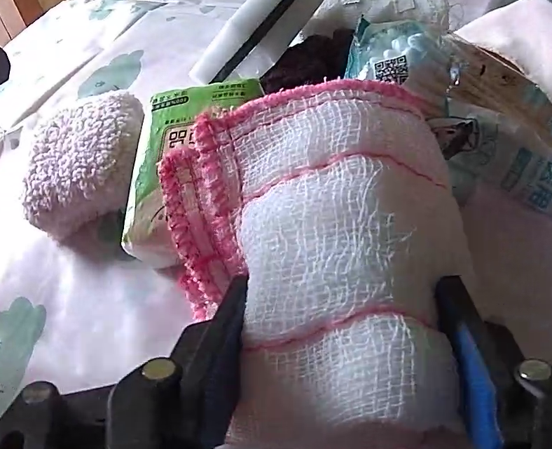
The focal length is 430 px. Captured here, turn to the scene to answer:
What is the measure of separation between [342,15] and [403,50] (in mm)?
79

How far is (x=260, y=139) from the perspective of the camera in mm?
125

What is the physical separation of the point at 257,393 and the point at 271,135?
71mm

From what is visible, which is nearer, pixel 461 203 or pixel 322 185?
pixel 322 185

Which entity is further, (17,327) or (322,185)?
(17,327)

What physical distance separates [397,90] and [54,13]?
449 mm

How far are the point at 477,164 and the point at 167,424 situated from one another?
131 mm

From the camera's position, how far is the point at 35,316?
0.540 ft

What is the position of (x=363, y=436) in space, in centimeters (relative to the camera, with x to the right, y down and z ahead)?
(1.7, 4.7, 8.6)

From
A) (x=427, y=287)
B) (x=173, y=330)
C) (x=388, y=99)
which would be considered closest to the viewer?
(x=427, y=287)

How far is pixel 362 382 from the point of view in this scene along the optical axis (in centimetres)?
8.7

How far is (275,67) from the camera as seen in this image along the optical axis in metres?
0.171

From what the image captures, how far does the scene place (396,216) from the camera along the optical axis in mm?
105

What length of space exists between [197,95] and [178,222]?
60 millimetres

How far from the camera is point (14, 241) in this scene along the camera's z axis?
0.640ft

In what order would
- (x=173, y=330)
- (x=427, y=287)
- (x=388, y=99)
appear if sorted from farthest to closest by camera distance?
(x=173, y=330) → (x=388, y=99) → (x=427, y=287)

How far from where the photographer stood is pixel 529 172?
0.434 ft

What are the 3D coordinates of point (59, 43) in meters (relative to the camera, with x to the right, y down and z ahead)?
(-0.207, -0.157, 0.336)

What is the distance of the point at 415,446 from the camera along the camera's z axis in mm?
87

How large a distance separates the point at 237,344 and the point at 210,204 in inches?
1.69

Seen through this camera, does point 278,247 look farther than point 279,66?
No

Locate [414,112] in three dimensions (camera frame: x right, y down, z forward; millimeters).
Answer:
(42, -34, 123)

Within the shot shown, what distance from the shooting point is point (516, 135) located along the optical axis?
12.9cm
